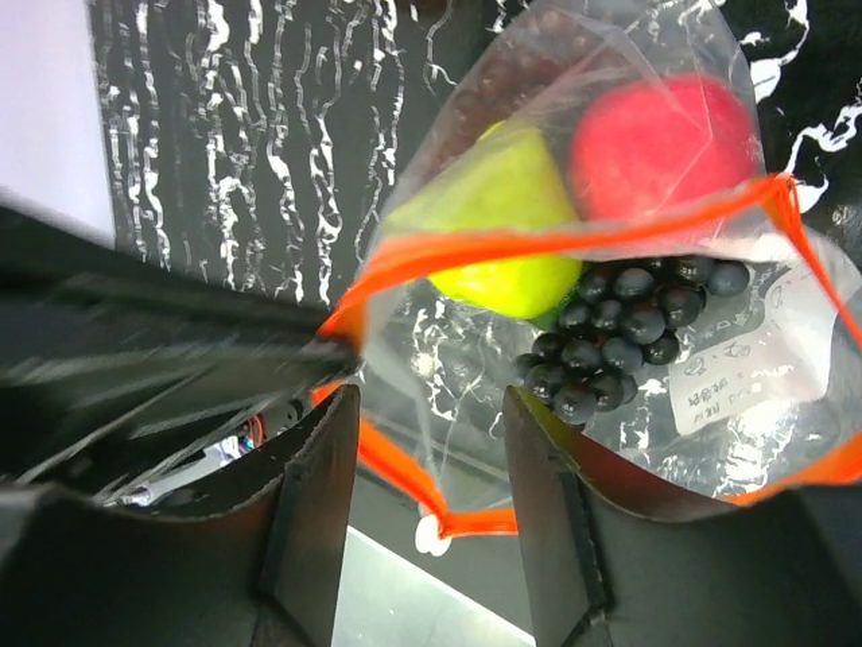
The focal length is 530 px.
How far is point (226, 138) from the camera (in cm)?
49.8
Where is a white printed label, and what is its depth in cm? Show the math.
Pixel: (776, 363)
Endpoints: (681, 434), (834, 310)
Size in the image = sqrt((834 - 681)^2 + (434 - 310)^2) = 197 px
Real size: about 10.7 cm
Depth = focal length * real size / size in the image = 530 * 10.7 / 197 = 28.8 cm
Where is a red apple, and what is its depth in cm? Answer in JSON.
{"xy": [656, 147], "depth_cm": 21.6}
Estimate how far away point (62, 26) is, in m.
0.597
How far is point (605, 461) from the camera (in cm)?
9.1
